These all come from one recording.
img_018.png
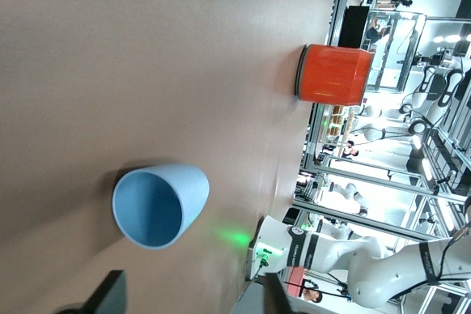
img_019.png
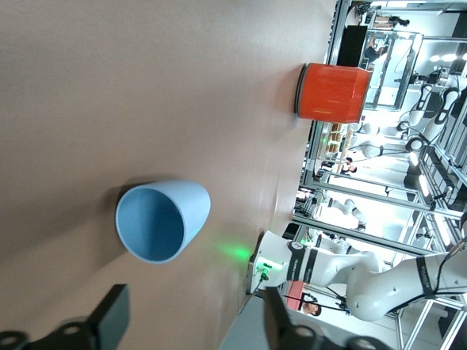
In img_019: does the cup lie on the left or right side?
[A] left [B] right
A
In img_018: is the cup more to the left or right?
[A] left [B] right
A
